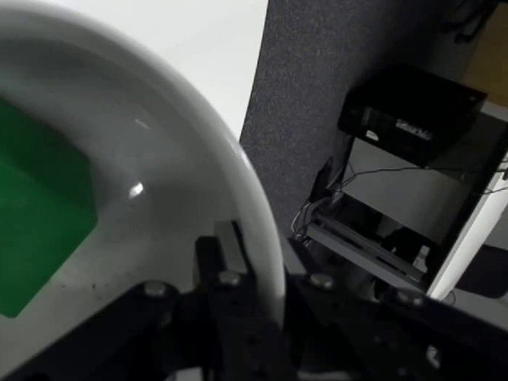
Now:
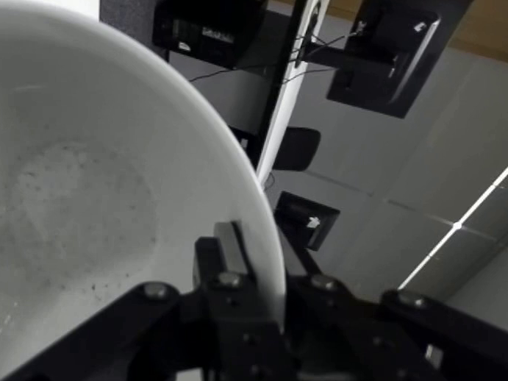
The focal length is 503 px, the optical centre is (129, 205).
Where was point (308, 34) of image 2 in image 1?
out of view
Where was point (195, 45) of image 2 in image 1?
[385, 136]
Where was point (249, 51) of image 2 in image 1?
[449, 152]
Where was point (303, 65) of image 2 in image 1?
out of view
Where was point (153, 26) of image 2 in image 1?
[341, 109]
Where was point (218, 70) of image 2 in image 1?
[406, 166]
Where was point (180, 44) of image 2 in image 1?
[368, 132]
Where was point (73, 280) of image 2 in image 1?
hidden
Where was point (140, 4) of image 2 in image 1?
[332, 86]
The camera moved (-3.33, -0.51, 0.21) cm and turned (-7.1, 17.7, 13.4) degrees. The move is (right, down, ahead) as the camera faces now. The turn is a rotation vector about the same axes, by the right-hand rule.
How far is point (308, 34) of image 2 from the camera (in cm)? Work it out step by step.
In image 1: out of view, so can't triangulate
Estimated depth ≈ 232.8 cm
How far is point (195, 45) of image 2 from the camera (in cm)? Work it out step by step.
In image 1: (385, 136)
Lens distortion: small
With the camera's turn undone = (385, 136) rotated by (7.1, -17.7, -13.4) degrees = (189, 44)
Parallax in x = 189 - 195 = -6 px, too small to triangulate
Estimated depth ≈ 259.9 cm
